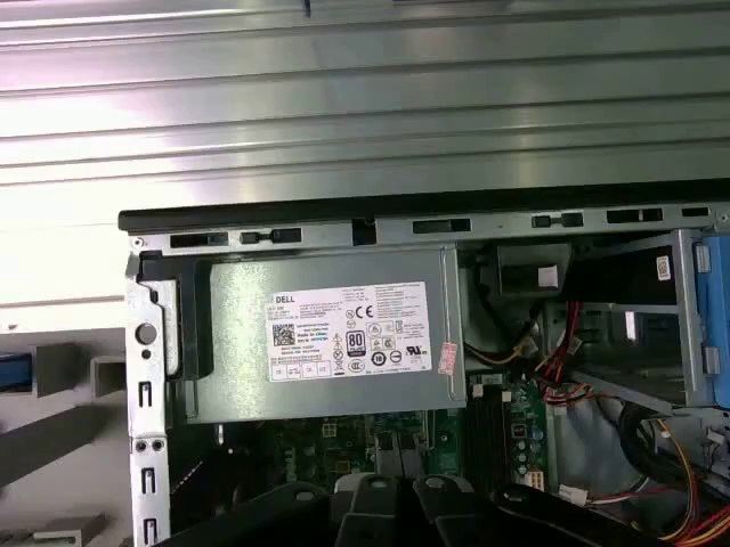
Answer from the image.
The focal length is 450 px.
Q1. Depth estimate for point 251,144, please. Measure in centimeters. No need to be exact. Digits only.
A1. 38

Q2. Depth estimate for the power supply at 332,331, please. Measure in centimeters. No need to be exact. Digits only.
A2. 21

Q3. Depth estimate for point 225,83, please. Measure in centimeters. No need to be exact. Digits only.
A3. 38

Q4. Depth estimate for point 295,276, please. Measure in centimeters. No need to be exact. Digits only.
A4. 22

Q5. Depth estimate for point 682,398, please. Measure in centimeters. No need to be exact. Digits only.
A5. 23

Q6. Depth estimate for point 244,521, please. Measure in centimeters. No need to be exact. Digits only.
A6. 10

